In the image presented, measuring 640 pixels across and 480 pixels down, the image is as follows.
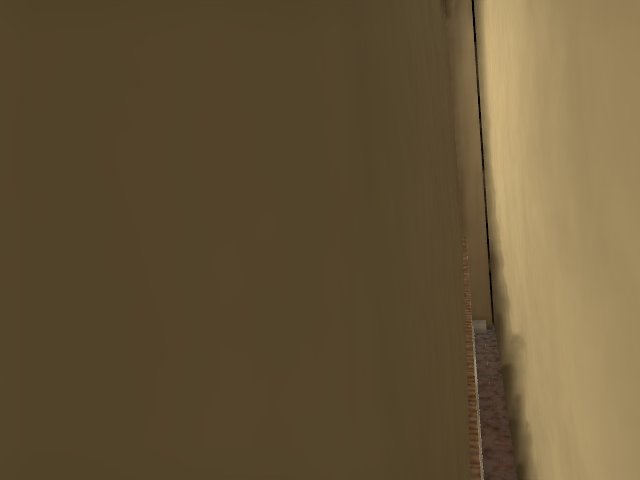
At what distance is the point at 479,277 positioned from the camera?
4.07 meters

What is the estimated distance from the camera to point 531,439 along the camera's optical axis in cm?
168.8

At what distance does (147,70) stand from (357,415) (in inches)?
6.32

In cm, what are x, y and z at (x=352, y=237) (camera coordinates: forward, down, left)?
(21.5, -0.1, -1.4)

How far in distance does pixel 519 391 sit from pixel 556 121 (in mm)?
1533

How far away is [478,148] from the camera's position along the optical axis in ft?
12.35

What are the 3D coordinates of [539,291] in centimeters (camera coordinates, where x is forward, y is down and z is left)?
(120.3, 12.4, -52.7)

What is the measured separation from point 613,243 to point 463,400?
3.159ft

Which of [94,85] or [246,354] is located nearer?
[94,85]

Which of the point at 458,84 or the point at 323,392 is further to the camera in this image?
the point at 458,84

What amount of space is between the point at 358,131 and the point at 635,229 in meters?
0.37

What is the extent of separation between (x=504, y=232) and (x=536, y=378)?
3.142 feet

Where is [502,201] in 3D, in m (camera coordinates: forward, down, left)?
(2.217, -0.170, -0.808)

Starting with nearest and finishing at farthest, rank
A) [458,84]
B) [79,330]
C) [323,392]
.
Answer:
[79,330], [323,392], [458,84]

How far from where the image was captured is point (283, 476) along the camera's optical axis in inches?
4.86

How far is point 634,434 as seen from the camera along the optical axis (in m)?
0.53

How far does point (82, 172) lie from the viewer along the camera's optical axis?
6.6 cm

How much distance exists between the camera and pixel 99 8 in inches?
2.80

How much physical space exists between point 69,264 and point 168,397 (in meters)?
0.03

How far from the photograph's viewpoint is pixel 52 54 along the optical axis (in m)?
0.06

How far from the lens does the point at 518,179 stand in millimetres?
1487

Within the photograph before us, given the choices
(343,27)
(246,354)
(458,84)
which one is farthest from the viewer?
(458,84)

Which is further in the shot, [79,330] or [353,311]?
[353,311]
